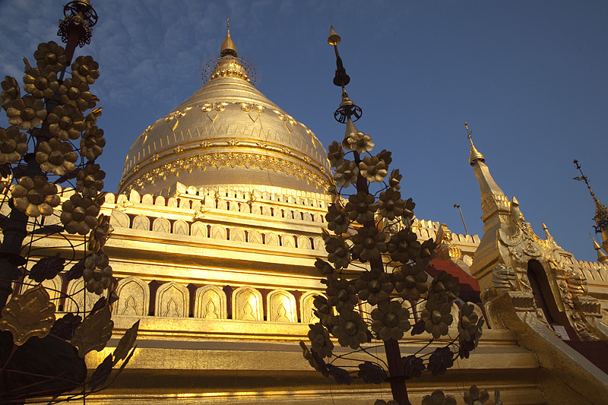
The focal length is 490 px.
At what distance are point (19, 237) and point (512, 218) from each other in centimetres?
736

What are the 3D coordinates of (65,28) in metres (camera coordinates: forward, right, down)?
(3.37, -1.65, -1.20)

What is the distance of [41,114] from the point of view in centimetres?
278

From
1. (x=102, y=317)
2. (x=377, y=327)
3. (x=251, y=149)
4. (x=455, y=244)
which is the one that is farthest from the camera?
(x=251, y=149)

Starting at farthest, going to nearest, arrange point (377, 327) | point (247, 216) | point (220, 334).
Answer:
point (247, 216) → point (220, 334) → point (377, 327)

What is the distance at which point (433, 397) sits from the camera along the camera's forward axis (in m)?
2.83

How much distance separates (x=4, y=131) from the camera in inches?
102

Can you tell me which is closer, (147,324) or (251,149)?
(147,324)

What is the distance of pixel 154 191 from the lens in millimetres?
18531

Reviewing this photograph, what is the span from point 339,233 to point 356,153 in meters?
0.72

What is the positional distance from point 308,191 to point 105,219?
16.5 meters

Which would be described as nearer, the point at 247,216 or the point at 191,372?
the point at 191,372

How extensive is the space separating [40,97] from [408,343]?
4567 millimetres

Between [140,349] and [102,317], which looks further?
[140,349]

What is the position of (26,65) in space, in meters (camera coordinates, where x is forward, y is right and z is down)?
(2.92, -1.66, -0.82)

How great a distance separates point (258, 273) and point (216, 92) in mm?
17592

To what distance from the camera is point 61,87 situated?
3.00 meters

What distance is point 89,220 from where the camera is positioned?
2680 millimetres

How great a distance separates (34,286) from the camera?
221 cm

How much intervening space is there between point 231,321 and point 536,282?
497cm

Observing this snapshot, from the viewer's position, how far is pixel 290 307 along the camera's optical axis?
20.7ft

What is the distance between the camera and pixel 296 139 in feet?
71.4

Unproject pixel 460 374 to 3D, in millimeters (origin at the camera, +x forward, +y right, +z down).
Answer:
(5496, 1767, 1942)
